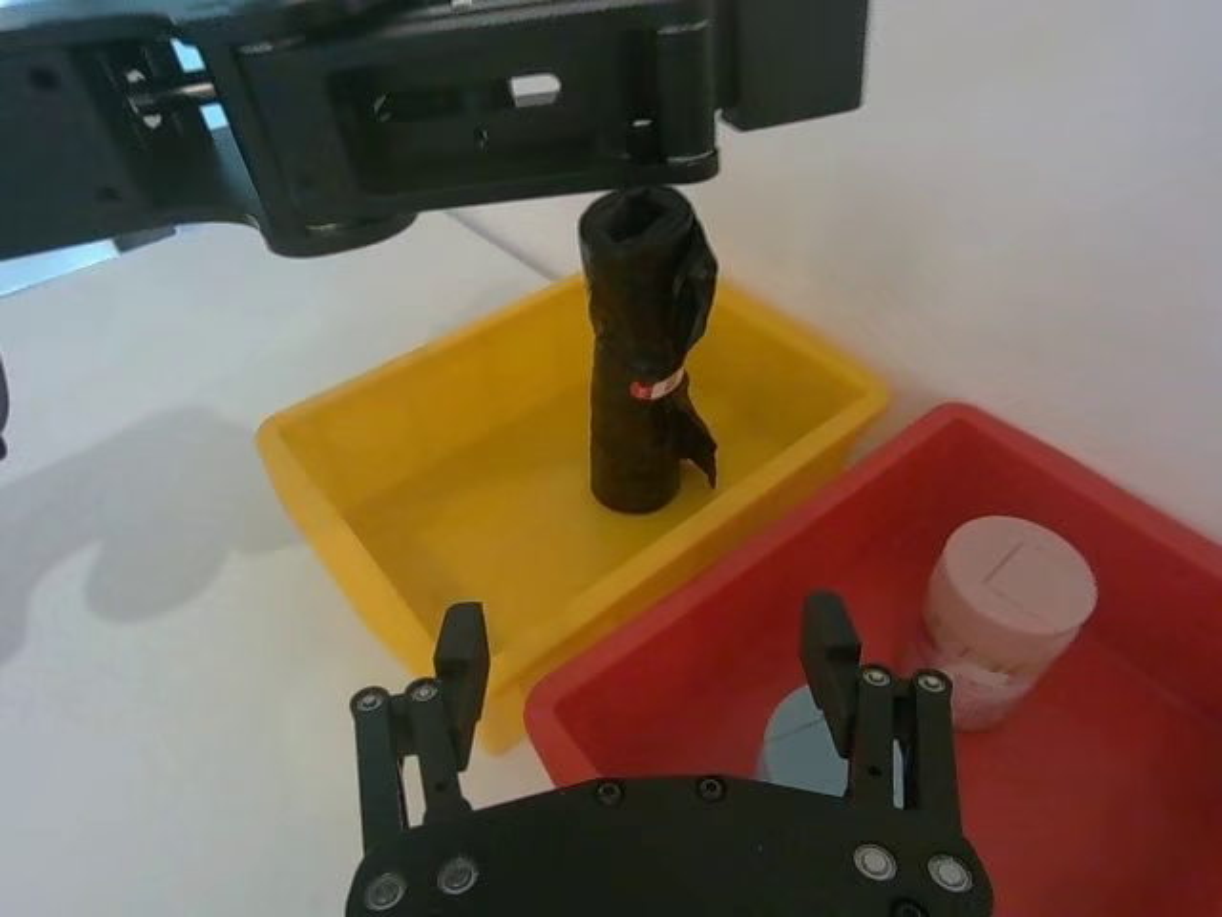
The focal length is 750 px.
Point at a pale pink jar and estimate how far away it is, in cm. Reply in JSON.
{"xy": [1011, 602], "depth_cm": 24.9}
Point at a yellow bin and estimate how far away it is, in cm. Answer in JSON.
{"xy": [403, 480], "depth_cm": 39.9}
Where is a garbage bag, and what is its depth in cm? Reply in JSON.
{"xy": [648, 365], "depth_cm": 30.7}
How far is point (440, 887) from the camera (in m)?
0.101
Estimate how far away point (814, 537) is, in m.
0.299
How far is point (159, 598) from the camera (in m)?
0.361
